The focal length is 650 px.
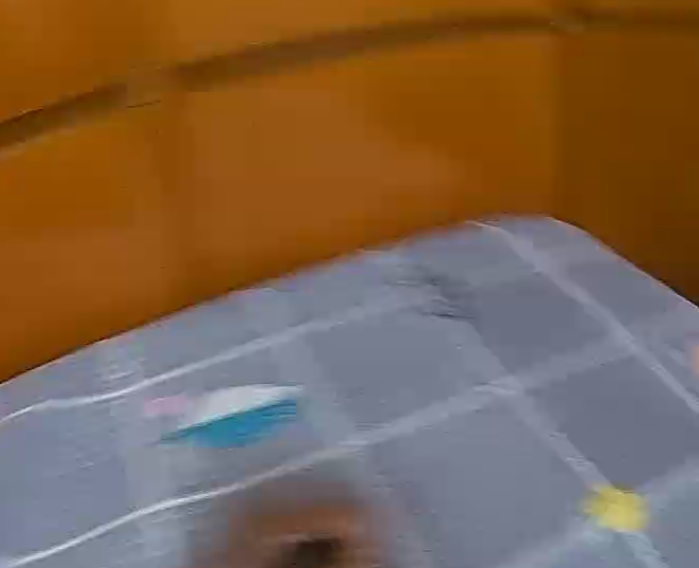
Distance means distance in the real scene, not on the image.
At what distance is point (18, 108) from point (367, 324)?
263 mm

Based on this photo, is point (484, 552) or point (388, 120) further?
point (388, 120)

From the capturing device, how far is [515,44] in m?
0.536

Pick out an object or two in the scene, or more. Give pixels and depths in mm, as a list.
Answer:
- grey checked bedspread (600,444): 325 mm

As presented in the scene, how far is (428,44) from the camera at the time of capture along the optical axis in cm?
49.6

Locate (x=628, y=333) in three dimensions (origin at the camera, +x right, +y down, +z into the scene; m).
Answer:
(0.188, 0.024, 0.408)

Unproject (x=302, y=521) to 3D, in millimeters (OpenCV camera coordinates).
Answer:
(-19, 106, 277)

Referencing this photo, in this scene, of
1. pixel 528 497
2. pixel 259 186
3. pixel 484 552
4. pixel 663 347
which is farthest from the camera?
pixel 259 186

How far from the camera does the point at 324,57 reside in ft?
1.503

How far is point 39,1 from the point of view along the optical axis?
0.343 metres

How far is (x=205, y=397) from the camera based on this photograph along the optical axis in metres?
0.371

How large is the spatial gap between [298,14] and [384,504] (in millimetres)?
329

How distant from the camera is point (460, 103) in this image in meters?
0.534

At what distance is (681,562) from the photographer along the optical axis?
0.258 metres

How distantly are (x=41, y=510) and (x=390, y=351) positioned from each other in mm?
225

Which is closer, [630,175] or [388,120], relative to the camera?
[388,120]

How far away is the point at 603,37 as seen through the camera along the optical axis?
1.911ft

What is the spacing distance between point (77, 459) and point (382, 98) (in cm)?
34.4
